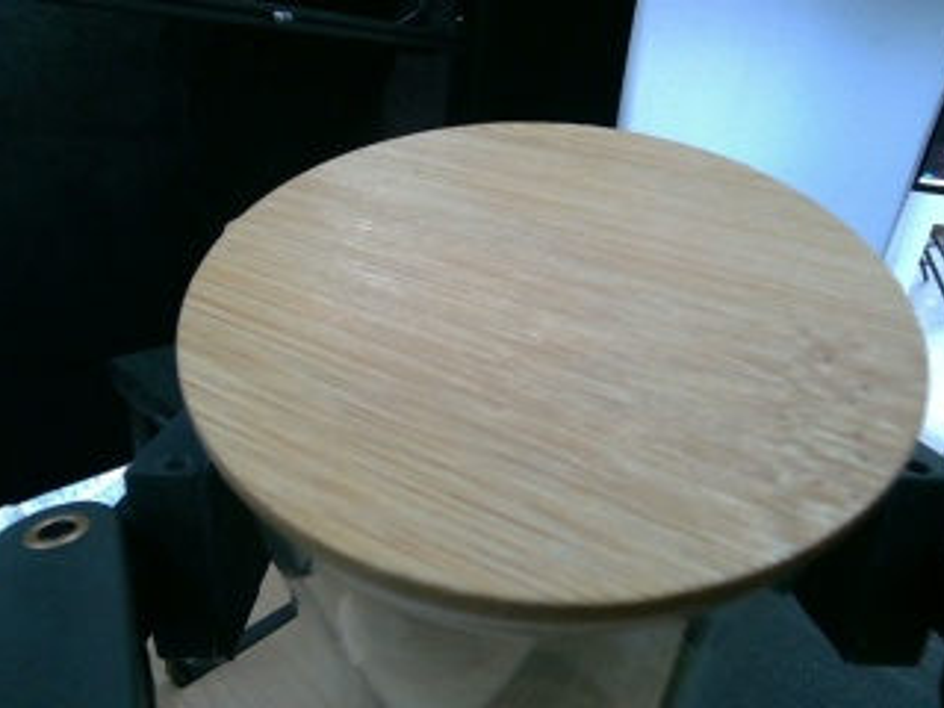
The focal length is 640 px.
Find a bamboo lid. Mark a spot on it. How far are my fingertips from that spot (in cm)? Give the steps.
Where the fingertips would meet: pixel (502, 390), depth: about 11.2 cm
Bamboo lid: pixel (553, 361), depth: about 6.6 cm
Forward = object depth - fingertip depth = 6.6 - 11.2 = -4.6 cm
Right of the fingertips: about 0.2 cm
Down from the fingertips: about -0.6 cm
Total distance = sqrt(forward^2 + right^2 + down^2) = sqrt((-4.6)^2 + 0.2^2 + (-0.6)^2) = 4.6 cm
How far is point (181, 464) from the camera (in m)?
0.070
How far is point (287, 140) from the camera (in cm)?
131.3
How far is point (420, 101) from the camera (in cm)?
150.4
